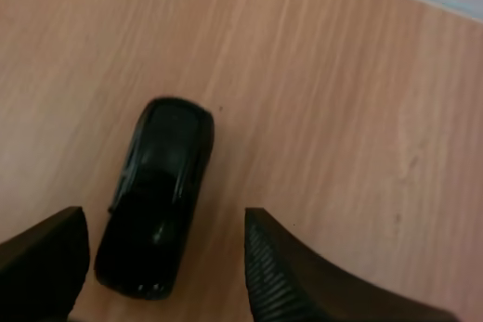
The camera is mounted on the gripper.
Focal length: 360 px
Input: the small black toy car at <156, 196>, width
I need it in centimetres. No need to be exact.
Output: 3 centimetres wide.
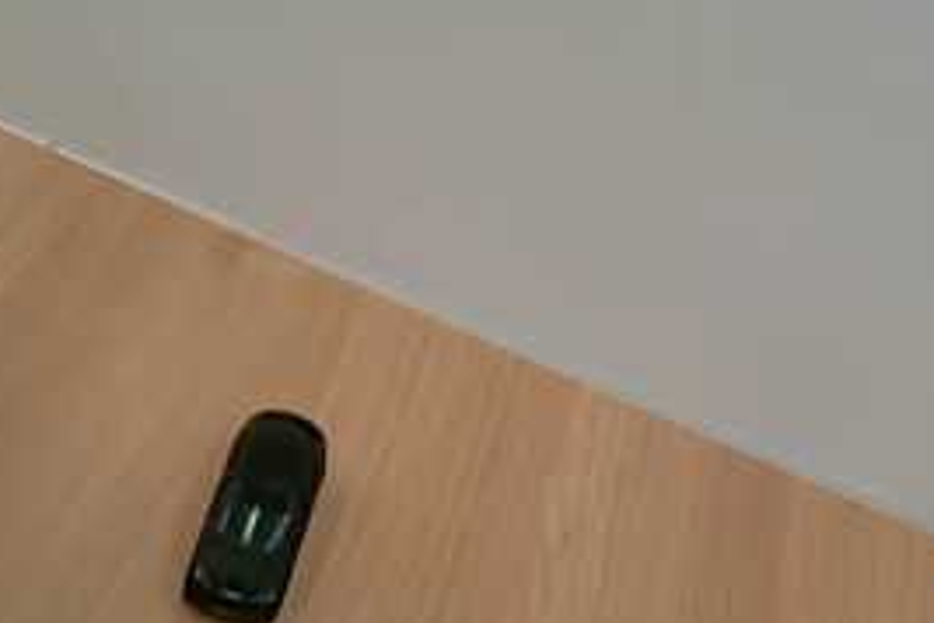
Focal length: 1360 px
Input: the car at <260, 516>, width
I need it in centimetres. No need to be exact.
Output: 3 centimetres wide.
